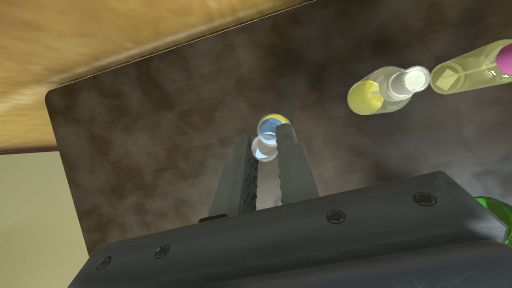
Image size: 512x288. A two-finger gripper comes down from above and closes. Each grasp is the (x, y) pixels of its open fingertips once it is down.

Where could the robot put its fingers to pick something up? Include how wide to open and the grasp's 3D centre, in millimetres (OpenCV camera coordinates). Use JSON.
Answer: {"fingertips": [[384, 61], [402, 114]], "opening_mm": 44, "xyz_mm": [108, -44, 180]}

